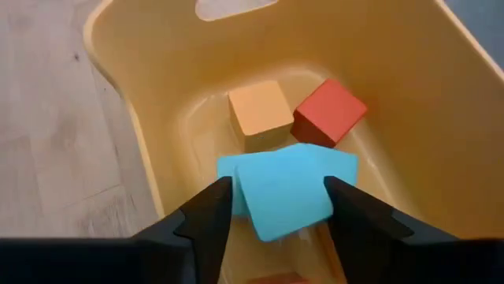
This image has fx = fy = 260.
[request] Tell me the sideways distance I'd have to cover to line up with the light-blue cube at [287, 189]. [centimetres]
[reply] About 0.3 centimetres to the right, I think.
